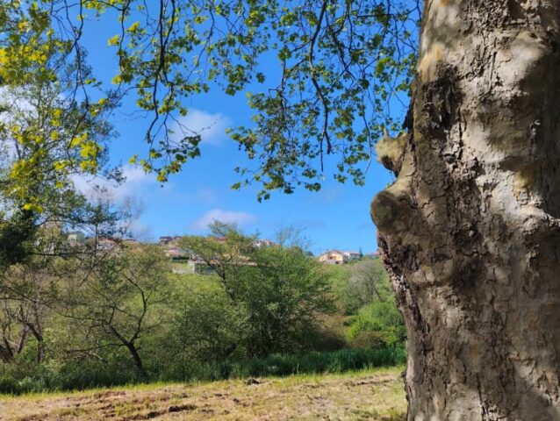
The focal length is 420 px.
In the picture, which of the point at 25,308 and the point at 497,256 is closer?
the point at 497,256

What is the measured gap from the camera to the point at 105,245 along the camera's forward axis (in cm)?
1310

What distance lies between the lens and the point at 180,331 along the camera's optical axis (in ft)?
48.1

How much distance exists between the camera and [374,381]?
28.1 feet

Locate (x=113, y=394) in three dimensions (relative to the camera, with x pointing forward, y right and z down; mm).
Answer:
(7480, -2958, 3270)

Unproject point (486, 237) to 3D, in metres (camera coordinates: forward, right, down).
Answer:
(1.38, 0.68, 0.09)

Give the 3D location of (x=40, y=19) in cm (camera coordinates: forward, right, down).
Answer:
(409, -233, -186)

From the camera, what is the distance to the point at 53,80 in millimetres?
5004

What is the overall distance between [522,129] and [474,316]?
0.64m

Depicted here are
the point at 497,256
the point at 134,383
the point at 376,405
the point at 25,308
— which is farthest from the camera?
the point at 25,308

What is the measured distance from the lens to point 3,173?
12.0 metres

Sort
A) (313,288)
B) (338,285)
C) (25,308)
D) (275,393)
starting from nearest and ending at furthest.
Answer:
(275,393)
(25,308)
(313,288)
(338,285)

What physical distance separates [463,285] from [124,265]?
1336 cm

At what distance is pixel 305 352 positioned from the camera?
53.6 ft

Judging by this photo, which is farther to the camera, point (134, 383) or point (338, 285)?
point (338, 285)

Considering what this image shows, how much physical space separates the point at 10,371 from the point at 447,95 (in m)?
14.7

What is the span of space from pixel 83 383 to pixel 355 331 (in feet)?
47.4

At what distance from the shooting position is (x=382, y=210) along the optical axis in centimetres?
158

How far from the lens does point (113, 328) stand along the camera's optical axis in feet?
45.3

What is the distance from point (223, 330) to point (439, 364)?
14411 mm

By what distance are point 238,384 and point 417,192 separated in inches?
318

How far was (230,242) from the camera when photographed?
1769cm
